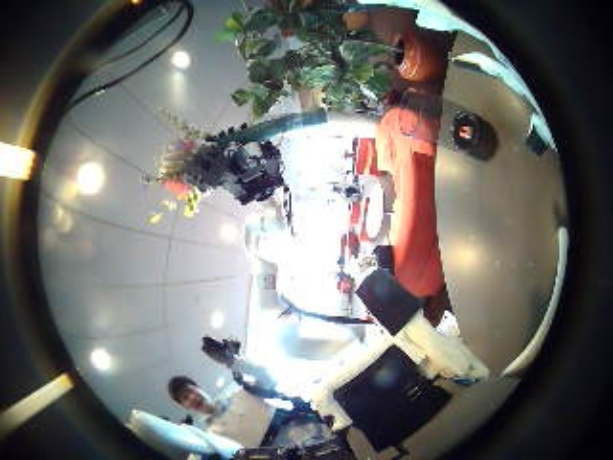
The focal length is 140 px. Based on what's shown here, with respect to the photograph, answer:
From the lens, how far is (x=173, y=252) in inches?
53.83

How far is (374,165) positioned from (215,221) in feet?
10.235

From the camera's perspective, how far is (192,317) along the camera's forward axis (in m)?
1.583

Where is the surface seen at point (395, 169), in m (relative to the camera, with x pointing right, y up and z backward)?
(1.109, 0.677, -1.472)

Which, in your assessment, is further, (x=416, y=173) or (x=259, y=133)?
(x=416, y=173)

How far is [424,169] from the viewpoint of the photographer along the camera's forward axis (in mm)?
717

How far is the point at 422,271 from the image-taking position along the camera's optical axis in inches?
32.84

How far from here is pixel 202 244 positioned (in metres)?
1.878

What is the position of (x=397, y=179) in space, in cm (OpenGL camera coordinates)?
(109.3, 54.3, -143.6)

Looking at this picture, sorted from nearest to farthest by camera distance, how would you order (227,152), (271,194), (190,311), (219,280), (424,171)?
1. (227,152)
2. (271,194)
3. (424,171)
4. (190,311)
5. (219,280)

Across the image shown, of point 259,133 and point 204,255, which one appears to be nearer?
point 259,133

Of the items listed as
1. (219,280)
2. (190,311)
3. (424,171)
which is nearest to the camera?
(424,171)

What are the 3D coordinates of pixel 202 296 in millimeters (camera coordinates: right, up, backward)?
(-1573, -1093, -1841)

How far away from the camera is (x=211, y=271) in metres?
2.092

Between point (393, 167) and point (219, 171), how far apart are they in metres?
1.927

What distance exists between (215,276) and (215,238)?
66.8 cm

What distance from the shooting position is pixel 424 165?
71.5 centimetres

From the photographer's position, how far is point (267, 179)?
0.383m

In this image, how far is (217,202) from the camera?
2151mm

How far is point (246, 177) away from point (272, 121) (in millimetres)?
126

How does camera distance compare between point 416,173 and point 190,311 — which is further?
point 190,311

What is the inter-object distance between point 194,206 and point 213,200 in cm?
207.7

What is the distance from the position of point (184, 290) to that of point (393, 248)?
2.463m
